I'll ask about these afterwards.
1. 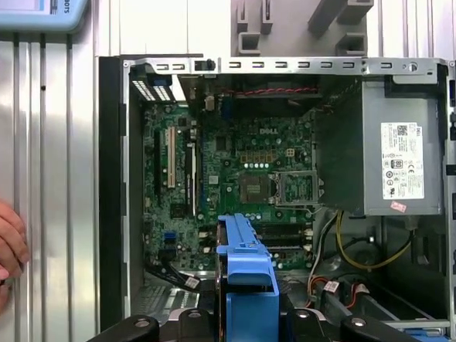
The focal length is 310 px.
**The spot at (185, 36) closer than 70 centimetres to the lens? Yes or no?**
yes

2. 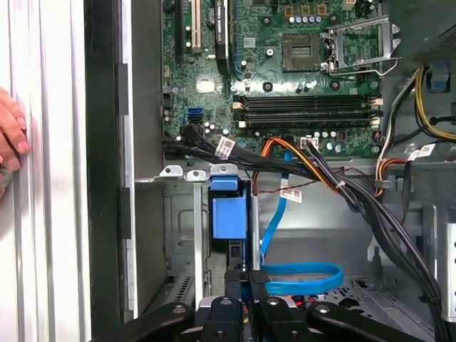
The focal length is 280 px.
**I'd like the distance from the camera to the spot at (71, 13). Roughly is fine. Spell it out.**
thirty-five centimetres

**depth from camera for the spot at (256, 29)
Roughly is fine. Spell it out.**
thirty-two centimetres

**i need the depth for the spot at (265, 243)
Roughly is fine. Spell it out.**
twenty-seven centimetres

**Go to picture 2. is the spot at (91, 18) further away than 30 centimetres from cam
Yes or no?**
no

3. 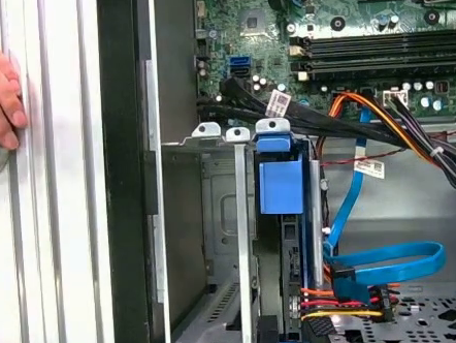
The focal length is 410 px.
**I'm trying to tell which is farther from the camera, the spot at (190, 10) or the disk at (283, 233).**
the spot at (190, 10)

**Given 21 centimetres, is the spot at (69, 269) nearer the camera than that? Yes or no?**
no

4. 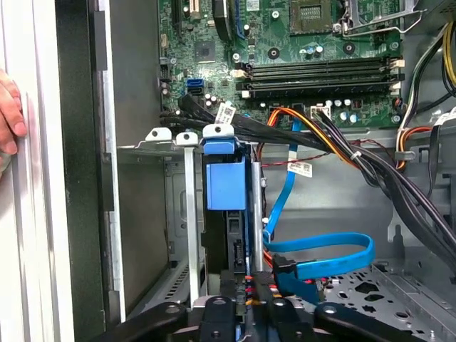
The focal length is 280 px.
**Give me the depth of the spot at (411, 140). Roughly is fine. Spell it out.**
twenty-six centimetres

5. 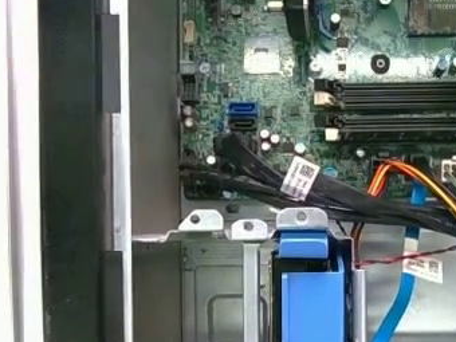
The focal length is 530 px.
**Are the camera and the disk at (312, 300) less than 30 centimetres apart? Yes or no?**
yes

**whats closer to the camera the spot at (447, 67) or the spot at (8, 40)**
the spot at (447, 67)

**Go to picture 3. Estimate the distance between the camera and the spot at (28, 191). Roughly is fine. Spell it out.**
forty-two centimetres

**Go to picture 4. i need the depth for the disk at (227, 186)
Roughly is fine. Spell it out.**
sixteen centimetres

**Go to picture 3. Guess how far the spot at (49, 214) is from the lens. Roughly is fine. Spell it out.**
forty-one centimetres

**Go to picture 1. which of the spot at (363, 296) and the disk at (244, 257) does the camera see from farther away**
the spot at (363, 296)

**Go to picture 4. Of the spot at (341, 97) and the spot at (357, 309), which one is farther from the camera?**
the spot at (341, 97)

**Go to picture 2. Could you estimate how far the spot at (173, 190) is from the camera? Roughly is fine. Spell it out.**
thirty-four centimetres

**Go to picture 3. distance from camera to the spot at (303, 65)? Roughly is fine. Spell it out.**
thirty-two centimetres

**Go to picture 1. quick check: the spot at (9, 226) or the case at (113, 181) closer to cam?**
the case at (113, 181)

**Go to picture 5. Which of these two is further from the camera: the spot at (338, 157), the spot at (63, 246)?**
the spot at (338, 157)

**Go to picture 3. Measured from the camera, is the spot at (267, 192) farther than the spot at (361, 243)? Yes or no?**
no

